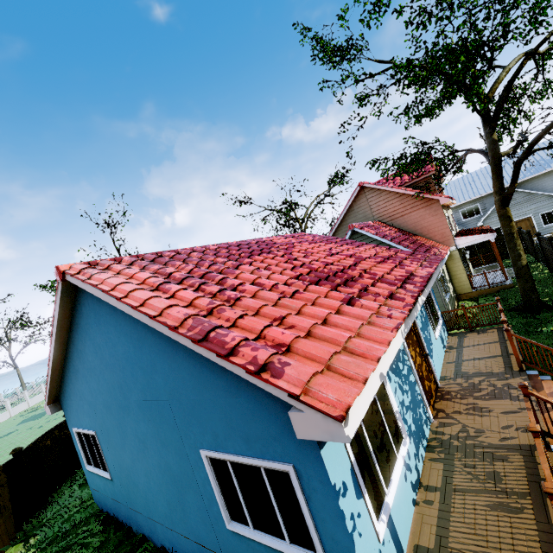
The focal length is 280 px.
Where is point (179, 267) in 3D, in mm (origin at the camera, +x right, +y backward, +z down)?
(-2284, -6496, -213)

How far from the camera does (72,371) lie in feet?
25.8

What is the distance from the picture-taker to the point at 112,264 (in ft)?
20.5

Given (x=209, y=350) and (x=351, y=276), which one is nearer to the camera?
(x=209, y=350)

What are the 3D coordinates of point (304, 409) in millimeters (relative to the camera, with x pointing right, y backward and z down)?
(289, -2846, 1365)

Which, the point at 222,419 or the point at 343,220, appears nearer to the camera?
the point at 222,419

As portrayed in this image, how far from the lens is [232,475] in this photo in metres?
4.35

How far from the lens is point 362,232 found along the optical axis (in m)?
15.0

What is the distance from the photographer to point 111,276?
17.5ft

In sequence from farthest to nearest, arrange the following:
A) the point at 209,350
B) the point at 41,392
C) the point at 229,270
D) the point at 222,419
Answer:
the point at 41,392
the point at 229,270
the point at 222,419
the point at 209,350

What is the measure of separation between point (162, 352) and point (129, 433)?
3111mm

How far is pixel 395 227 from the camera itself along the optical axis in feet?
61.2

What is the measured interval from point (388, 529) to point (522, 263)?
12.8 meters

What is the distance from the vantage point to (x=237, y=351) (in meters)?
3.45

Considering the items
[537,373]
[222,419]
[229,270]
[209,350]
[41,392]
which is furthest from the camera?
[41,392]

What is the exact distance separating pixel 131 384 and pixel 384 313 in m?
5.30

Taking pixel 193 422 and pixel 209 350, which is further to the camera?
pixel 193 422

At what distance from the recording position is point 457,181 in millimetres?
36125

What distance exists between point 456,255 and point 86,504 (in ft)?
70.3

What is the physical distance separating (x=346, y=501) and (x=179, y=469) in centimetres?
351

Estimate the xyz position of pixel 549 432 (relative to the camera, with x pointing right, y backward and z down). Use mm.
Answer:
(4779, -4832, 2726)

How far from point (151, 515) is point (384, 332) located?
7.10m

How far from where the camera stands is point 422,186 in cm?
1769
